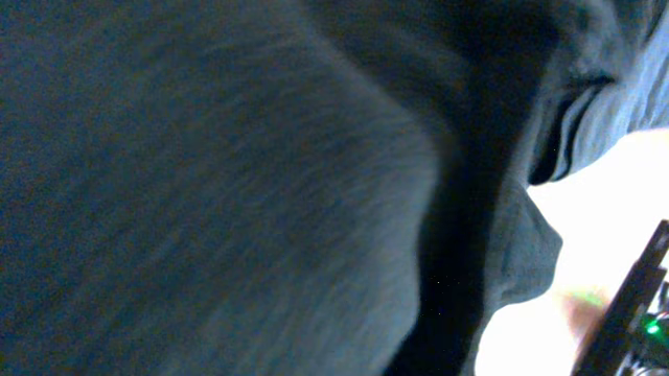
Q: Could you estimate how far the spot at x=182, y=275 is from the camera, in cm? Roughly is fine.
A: 6
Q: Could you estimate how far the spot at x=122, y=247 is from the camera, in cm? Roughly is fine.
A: 6
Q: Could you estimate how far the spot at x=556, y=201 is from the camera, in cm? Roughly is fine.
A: 24
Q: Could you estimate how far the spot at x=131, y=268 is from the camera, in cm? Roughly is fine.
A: 6
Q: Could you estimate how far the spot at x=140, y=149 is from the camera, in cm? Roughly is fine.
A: 7
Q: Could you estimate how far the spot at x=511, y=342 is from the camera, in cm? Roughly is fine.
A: 24
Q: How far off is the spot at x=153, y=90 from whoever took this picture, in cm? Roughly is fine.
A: 7
